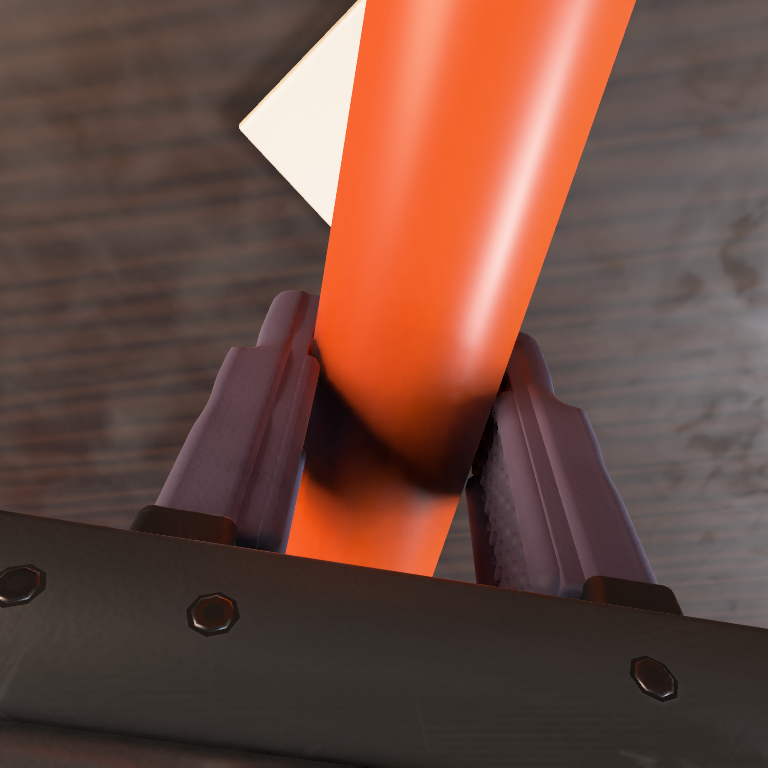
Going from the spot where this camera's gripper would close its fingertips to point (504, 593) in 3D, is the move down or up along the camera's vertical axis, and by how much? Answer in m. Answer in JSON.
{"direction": "down", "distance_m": 0.028}

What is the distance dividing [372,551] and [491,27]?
0.10 meters

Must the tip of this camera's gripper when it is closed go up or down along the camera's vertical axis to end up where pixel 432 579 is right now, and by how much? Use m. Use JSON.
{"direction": "down", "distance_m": 0.026}

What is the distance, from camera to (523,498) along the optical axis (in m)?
0.10

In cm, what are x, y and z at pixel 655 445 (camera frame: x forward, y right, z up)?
(38.5, 16.5, -3.7)

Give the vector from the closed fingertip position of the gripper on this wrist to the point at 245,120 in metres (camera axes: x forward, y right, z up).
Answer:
(0.130, -0.065, 0.112)

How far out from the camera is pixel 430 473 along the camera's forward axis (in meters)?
0.12

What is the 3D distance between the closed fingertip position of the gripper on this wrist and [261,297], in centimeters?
20.4

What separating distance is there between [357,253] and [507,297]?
26 millimetres

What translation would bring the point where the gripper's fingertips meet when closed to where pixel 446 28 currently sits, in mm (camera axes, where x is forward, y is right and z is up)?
(-70, 5, 42)

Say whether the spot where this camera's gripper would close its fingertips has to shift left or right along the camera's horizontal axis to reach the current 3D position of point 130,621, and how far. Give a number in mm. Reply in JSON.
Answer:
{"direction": "left", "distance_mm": 26}

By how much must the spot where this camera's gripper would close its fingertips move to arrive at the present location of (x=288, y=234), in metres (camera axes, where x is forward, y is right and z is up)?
(0.168, -0.052, 0.070)

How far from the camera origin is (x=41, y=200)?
316 millimetres

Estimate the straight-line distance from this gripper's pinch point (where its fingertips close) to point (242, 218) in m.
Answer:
0.20

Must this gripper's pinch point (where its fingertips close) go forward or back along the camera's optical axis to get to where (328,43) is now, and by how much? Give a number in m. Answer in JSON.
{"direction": "forward", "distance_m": 0.112}

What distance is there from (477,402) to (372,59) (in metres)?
0.06

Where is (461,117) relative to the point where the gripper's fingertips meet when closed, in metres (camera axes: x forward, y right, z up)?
(-0.066, 0.007, 0.032)

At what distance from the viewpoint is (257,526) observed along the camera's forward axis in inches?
3.25

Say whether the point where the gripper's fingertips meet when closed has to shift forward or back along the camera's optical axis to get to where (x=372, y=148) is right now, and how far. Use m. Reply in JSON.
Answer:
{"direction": "back", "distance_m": 0.057}

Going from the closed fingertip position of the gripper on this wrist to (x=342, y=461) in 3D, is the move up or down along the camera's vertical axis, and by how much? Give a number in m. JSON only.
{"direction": "down", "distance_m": 0.021}
